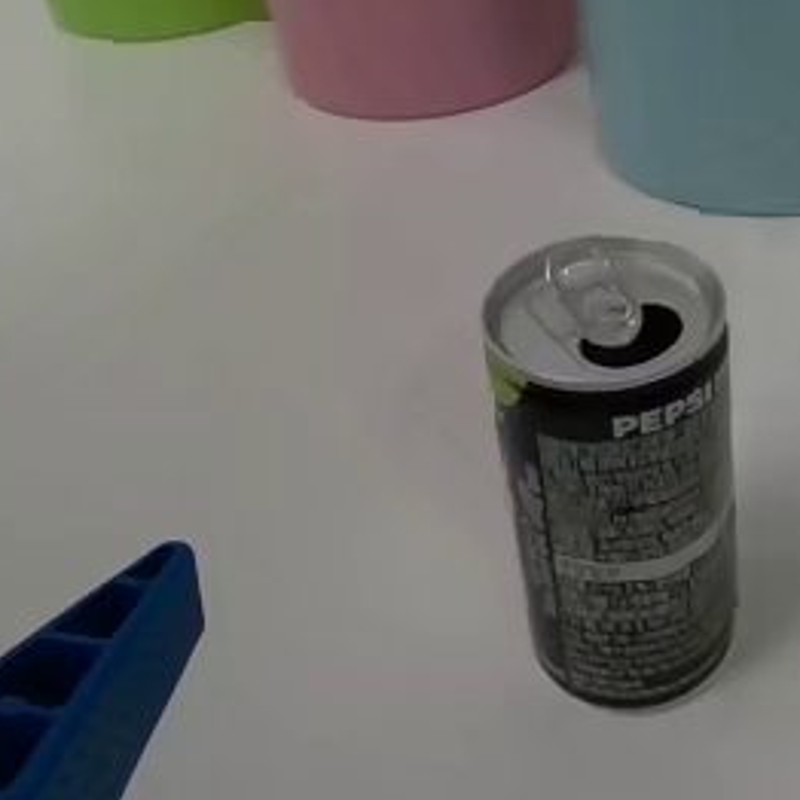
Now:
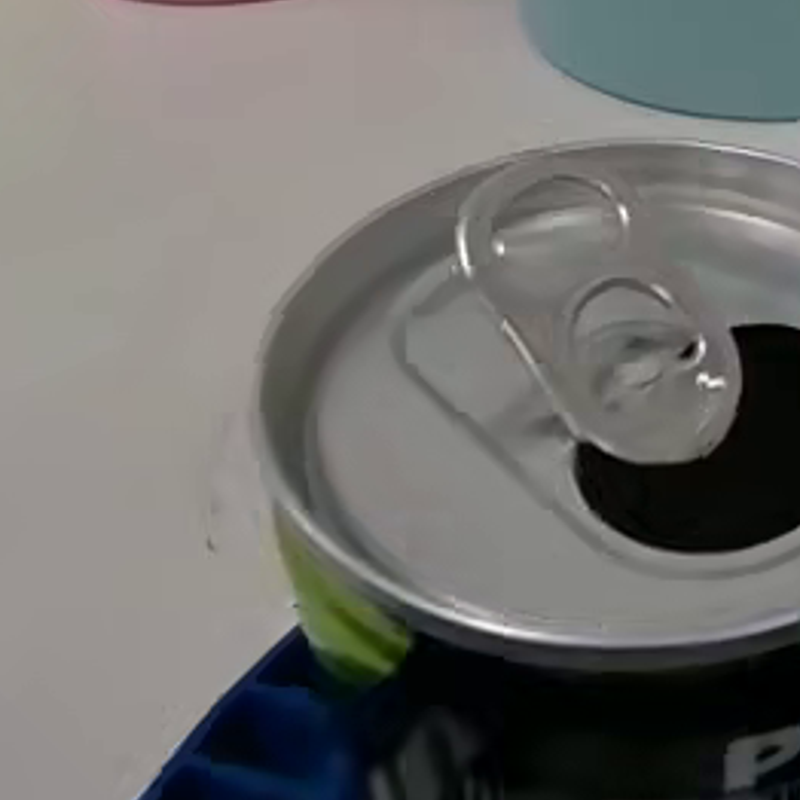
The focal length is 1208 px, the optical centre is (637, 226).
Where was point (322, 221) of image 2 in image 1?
[465, 263]
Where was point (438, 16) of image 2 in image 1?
[540, 133]
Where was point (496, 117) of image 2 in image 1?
[575, 203]
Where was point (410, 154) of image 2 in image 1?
[520, 224]
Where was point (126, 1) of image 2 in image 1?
[332, 112]
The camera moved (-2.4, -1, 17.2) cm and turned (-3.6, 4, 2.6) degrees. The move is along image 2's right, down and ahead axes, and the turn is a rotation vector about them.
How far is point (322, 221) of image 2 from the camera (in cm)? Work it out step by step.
In image 1: (465, 263)
Lens distortion: small
Corrected for the turn = (465, 263) rotated by (3.6, -4, -2.6) degrees = (378, 197)
Parallax in x = 378 - 322 = 56 px
Pixels from centre = 378 - 637 = -259 px
Depth = (focal length × move right - pixels from centre × move ahead) / parallax = (1208 × (-2.4) - (-259) × 17.2) / 56 = (-2899.2 - (-4454.8)) / 56 = 1555.6 / 56 = 27.8 cm
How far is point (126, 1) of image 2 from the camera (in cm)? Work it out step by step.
In image 1: (332, 112)
Lens distortion: small
Corrected for the turn = (332, 112) rotated by (3.6, -4, -2.6) degrees = (231, 48)
Parallax in x = 231 - 126 = 105 px
Pixels from centre = 231 - 637 = -406 px
Depth = (focal length × move right - pixels from centre × move ahead) / parallax = (1208 × (-2.4) - (-406) × 17.2) / 105 = (-2899.2 - (-6983.2)) / 105 = 4084 / 105 = 38.9 cm
